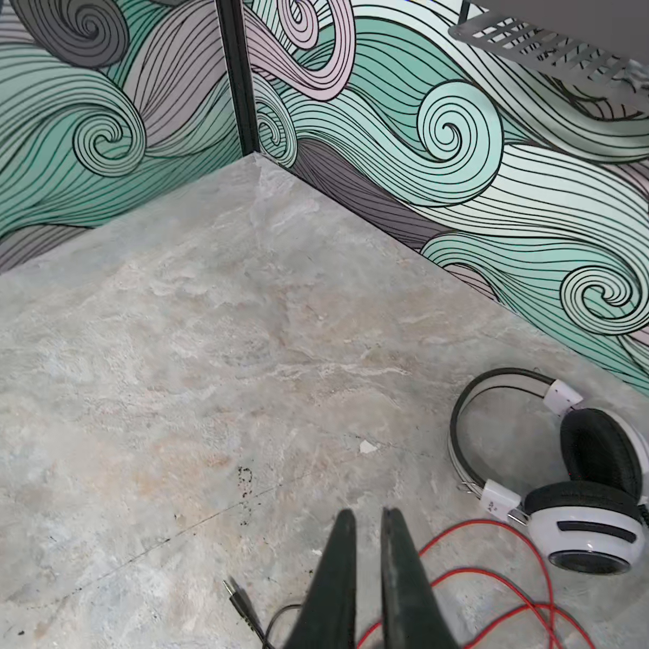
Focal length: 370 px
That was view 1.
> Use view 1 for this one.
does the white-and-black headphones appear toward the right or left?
right
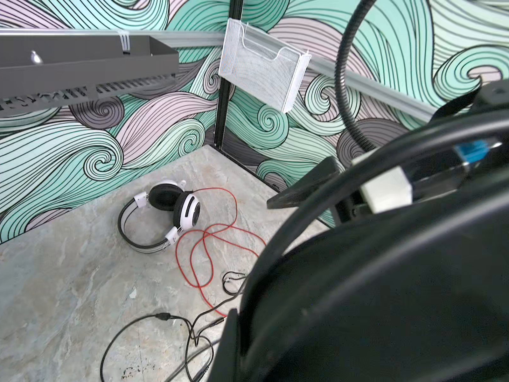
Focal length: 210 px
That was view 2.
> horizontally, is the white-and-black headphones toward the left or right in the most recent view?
left
